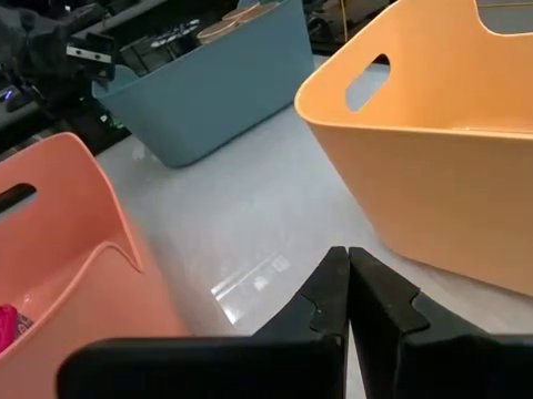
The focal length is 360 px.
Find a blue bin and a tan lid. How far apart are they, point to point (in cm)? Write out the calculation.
Blue bin: at (190, 105), depth ≈ 39.8 cm
Tan lid: at (227, 17), depth ≈ 49.4 cm
Offset in the image plane ≈ 15.0 cm
Depth offset = 49.4 - 39.8 = 9.6 cm
Distance = sqrt(offset in the image plane^2 + depth offset^2) = sqrt(15.0^2 + 9.6^2) = 17.8 cm
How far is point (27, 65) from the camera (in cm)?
40.8
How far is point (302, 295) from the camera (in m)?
0.07
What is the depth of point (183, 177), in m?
0.45
